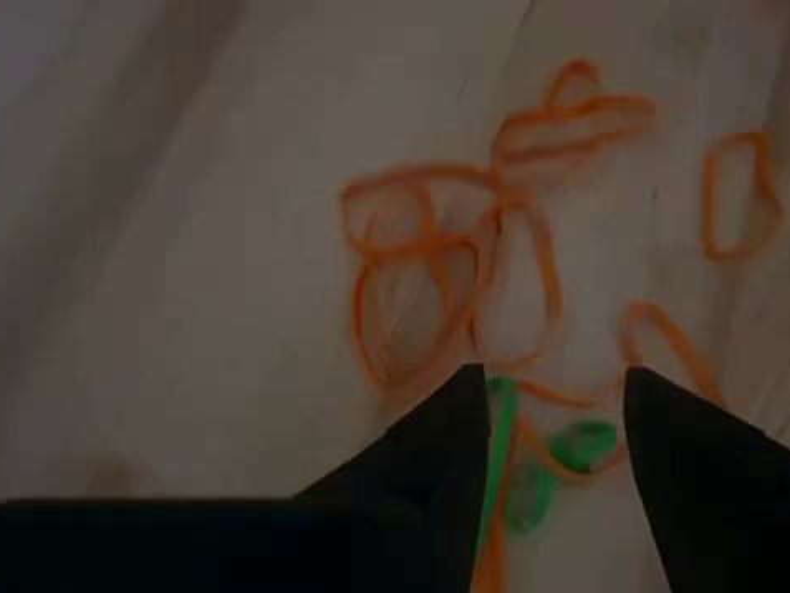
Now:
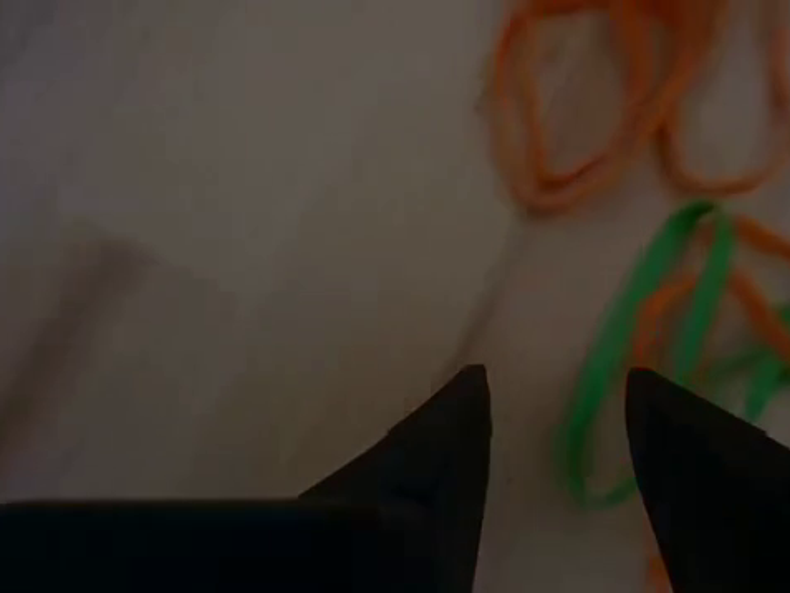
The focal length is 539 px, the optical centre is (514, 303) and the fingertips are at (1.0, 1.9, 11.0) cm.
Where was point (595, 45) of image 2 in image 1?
[421, 275]
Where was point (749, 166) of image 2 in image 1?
[532, 349]
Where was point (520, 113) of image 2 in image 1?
[373, 329]
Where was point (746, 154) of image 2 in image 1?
[529, 337]
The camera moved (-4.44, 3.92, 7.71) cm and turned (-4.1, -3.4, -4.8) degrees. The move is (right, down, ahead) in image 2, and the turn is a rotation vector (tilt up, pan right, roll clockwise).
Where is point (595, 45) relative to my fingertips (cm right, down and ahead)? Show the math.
Match in image 1: (421, 275)
Lens distortion: small
Without the rotation = (421, 275) rotated by (4.1, 3.4, 4.8) degrees = (457, 230)
Disparity in y = 230 - 45 = 185 px
Pixels from centre = 230 - 303 = -73 px
Depth = (focal length * move down - pixels from centre * move ahead) / disparity = (539 * 3.92 - (-73) * 7.71) / 185 = (2112.88 - (-562.83)) / 185 = 2675.71 / 185 = 14.5 cm
Right of the camera = (x - centre x) * depth / focal length = (595 - 514) * 14.5 / 539 = 2.2 cm
Down from the camera = (y - centre y) * depth / focal length = (45 - 303) * 14.5 / 539 = -6.9 cm
Offset = (right, down, depth) - fingertips = (2.2, -6.9, 14.5) - (1.0, 1.9, 11.0) = (1.2, -8.8, 3.5) cm
Would the fingertips close on that exact spot? no
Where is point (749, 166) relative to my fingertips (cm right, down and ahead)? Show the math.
Match in image 1: (532, 349)
Lens distortion: small
Without the rotation = (532, 349) rotated by (4.1, 3.4, 4.8) degrees = (562, 313)
Disparity in x = 562 - 749 = -187 px
Pixels from centre = 562 - 514 = 48 px
Depth = (focal length * move right - pixels from centre * move ahead) / disparity = (539 * (-4.44) - 48 * 7.71) / (-187) = (-2393.16 - 370.08) / (-187) = -2763.24 / (-187) = 14.8 cm
Right of the camera = (x - centre x) * depth / focal length = (749 - 514) * 14.8 / 539 = 6.5 cm
Down from the camera = (y - centre y) * depth / focal length = (166 - 303) * 14.8 / 539 = -3.8 cm
Offset = (right, down, depth) - fingertips = (6.5, -3.8, 14.8) - (1.0, 1.9, 11.0) = (5.5, -5.7, 3.8) cm
Would the fingertips close on that exact spot? no
